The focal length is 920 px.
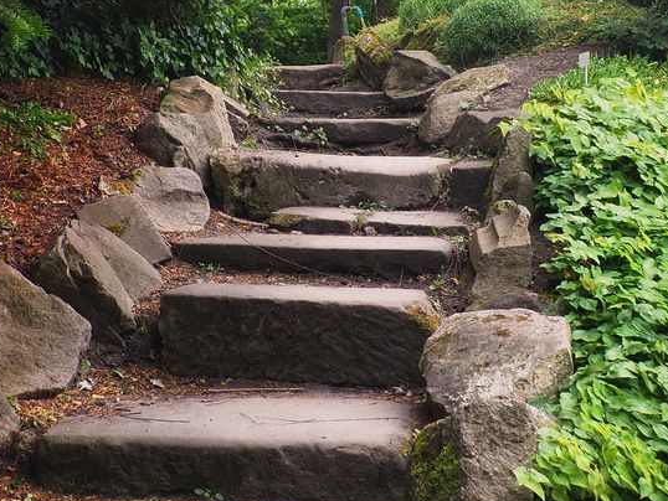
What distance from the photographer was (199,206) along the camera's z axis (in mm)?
4970

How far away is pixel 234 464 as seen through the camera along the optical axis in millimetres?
3143

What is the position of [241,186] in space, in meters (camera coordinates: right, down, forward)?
(-0.53, -0.37, 5.22)

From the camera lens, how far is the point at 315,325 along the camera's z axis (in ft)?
12.3

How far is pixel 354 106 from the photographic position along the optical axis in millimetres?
7485

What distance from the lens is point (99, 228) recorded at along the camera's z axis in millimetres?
4197

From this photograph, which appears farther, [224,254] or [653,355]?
[224,254]

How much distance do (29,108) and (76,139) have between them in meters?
0.32

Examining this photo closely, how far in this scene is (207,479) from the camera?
3155mm

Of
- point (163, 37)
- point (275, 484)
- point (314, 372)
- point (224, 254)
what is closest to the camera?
point (275, 484)

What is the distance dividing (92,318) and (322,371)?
3.22 feet

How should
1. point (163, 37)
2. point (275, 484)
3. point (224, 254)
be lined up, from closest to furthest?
1. point (275, 484)
2. point (224, 254)
3. point (163, 37)

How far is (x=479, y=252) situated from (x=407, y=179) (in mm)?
1095

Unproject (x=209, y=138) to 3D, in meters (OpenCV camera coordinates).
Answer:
(-0.76, -0.68, 5.52)

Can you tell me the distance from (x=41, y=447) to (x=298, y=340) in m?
1.09

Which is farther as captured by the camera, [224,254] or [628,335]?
[224,254]

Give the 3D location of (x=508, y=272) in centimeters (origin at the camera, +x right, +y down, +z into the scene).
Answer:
(74, 9, 398)

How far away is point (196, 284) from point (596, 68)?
3465 mm

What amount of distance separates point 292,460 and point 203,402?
57 cm

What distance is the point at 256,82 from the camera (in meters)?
7.11

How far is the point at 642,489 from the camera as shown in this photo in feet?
9.06

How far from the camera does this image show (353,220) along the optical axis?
189 inches

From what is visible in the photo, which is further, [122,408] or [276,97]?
[276,97]
